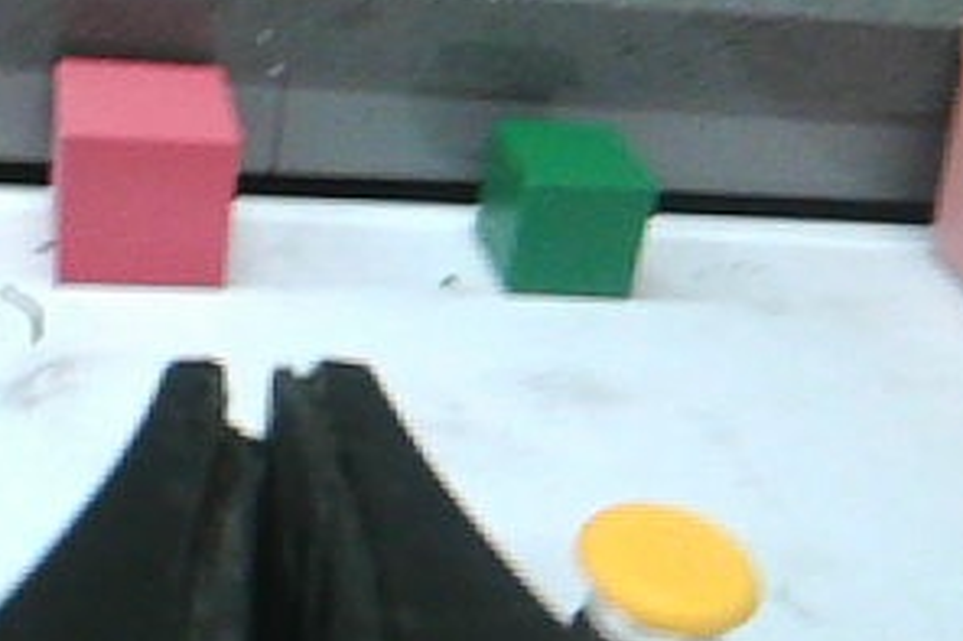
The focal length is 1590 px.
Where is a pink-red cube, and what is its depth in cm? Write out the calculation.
Location: (148, 138)
Opposite edges: (143, 281), (151, 63)
Size in the image = √((151 − 143)² + (281 − 63)²) = 218 px
Physical size ≈ 7.8 cm
Distance = focal length × physical size / size in the image = 1590 × 7.8 / 218 = 56.9 cm
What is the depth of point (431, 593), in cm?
8.5
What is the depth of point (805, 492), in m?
0.489
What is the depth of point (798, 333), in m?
0.574
